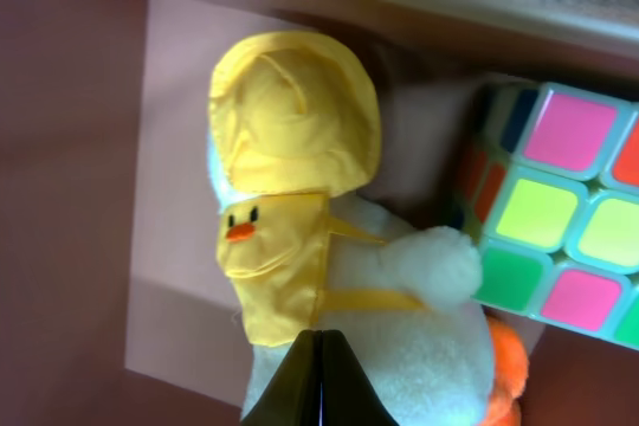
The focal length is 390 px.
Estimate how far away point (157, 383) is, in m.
0.202
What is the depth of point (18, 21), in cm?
9.5
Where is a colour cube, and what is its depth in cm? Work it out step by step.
Pixel: (574, 211)
Edge pixels: (559, 325), (612, 97)
Size in the image = √((612 - 559)² + (325 - 97)²) = 234 px
True size ≈ 5.6 cm
Distance from the camera = focal length × true size / size in the image = 390 × 5.6 / 234 = 9.3 cm
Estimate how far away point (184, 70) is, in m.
0.152
